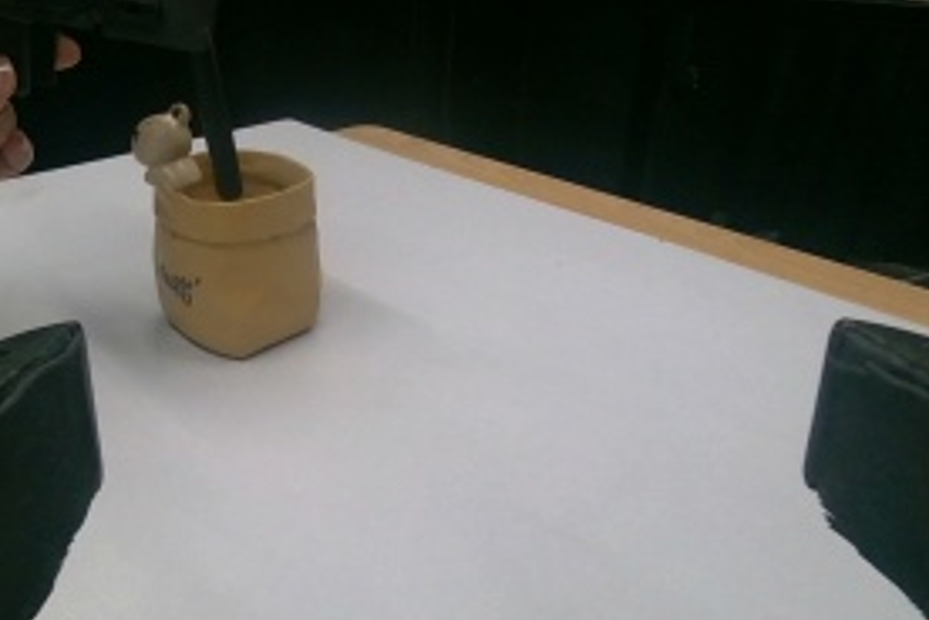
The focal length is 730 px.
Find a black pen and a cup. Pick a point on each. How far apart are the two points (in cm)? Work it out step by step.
Black pen: pixel (207, 119), depth ≈ 31.7 cm
Cup: pixel (237, 247), depth ≈ 31.4 cm
Offset across the image ≈ 5.7 cm
Depth offset = 31.7 - 31.4 = 0.3 cm
Distance = √(offset across the image² + depth offset²) = √(5.7² + 0.3²) = 5.7 cm
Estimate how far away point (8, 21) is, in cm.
28.1
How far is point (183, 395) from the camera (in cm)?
31.5
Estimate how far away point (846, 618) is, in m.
0.215
